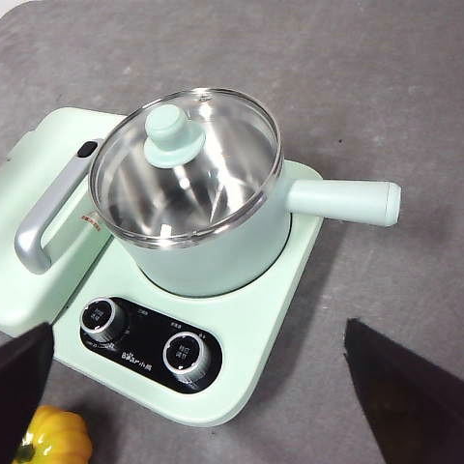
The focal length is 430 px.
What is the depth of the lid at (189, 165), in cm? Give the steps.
Actual size: about 15.1 cm
Opposite edges: (97, 207), (276, 127)
Apparent size = sqrt((276 - 97)^2 + (207 - 127)^2) = 196 px
Distance from the camera = focal length * actual size / apparent size = 430 * 15.1 / 196 = 33.1 cm
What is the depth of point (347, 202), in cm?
31.2
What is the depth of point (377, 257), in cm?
40.6
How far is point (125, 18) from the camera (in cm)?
79.9
